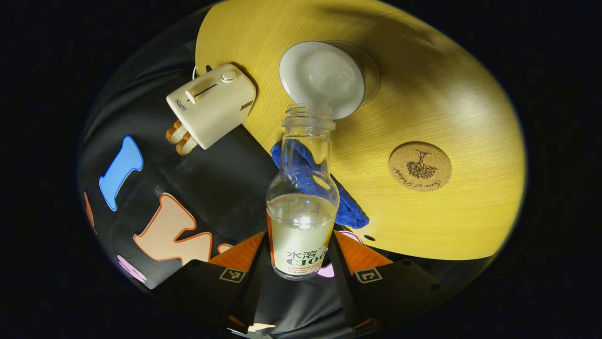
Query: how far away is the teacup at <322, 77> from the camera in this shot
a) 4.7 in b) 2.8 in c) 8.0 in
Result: a) 4.7 in
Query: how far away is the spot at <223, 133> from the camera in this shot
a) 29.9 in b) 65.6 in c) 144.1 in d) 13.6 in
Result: d) 13.6 in
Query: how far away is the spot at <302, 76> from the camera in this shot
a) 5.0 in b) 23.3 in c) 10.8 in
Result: a) 5.0 in
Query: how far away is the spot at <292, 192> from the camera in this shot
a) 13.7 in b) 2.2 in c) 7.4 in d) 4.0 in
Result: d) 4.0 in
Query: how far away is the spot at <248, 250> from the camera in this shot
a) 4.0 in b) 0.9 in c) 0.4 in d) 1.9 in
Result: a) 4.0 in
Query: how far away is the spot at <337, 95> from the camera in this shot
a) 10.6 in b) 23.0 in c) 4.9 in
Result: c) 4.9 in
